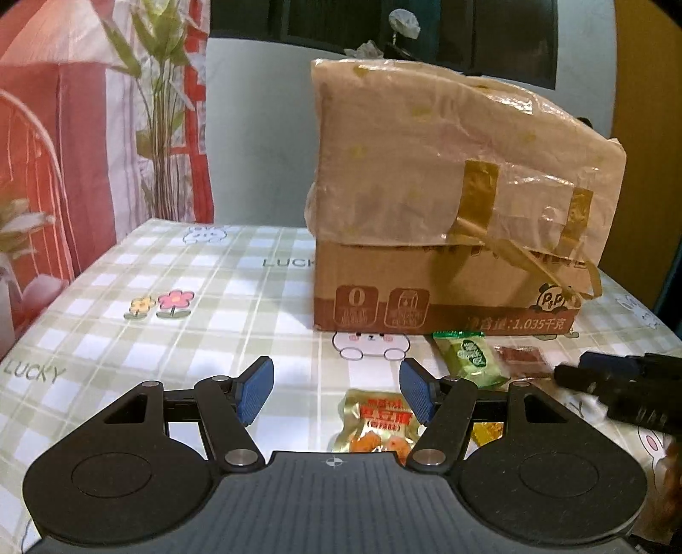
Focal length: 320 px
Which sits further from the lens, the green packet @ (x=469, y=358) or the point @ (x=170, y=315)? the point @ (x=170, y=315)
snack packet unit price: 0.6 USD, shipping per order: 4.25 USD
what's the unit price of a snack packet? 0.6 USD
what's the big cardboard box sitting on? the table with the checkered cloth
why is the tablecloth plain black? It isn't black, it's a pale checkered cloth with cartoon prints.
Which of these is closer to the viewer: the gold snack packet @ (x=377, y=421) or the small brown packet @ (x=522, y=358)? the gold snack packet
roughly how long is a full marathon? about 42.2 km
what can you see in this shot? A cardboard box, a few small snack packets, a checkered tablecloth, a curtain with a plant print and black gripper jaws.
